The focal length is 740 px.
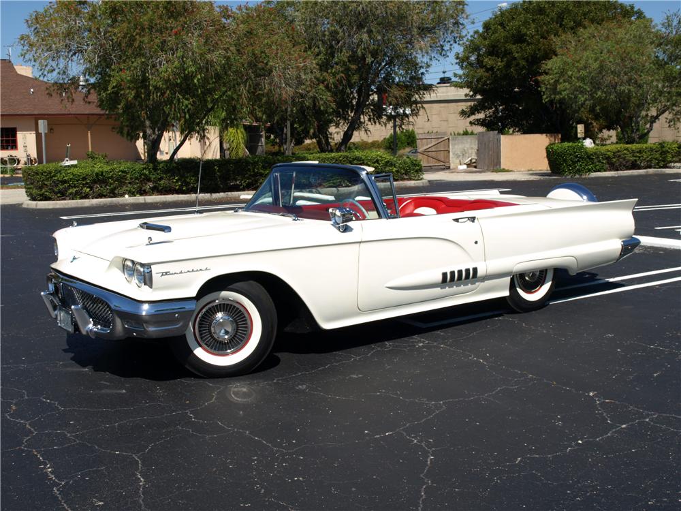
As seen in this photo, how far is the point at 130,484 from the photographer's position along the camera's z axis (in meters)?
3.76

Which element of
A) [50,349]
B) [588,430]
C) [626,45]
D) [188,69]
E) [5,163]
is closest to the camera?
[588,430]

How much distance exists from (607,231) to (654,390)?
2496 mm

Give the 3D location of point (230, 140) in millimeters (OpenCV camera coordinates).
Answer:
(-5237, -5464, 35250)

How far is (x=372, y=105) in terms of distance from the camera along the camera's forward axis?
31.0m

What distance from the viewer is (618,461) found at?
4012 mm

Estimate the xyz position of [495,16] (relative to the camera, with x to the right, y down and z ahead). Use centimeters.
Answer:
(780, -1205, 3728)

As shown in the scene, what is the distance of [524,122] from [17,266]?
3334cm

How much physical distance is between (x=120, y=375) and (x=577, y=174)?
25.3 metres

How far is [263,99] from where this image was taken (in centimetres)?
2236

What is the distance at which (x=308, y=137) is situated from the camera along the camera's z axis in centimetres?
3762

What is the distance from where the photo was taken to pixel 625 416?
15.2ft

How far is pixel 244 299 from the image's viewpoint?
526cm

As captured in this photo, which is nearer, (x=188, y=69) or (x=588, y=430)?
(x=588, y=430)

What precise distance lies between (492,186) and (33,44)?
581 inches

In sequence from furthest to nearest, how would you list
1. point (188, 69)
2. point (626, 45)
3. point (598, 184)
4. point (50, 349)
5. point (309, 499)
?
1. point (626, 45)
2. point (598, 184)
3. point (188, 69)
4. point (50, 349)
5. point (309, 499)

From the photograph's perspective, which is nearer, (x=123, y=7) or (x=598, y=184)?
(x=123, y=7)

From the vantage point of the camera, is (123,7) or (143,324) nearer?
(143,324)

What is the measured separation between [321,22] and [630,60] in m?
11.7

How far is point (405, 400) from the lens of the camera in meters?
4.91

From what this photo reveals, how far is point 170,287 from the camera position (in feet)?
16.1

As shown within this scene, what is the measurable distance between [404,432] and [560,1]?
34.2 metres

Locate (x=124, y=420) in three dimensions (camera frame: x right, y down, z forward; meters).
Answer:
(-1.34, 1.03, 4.60)
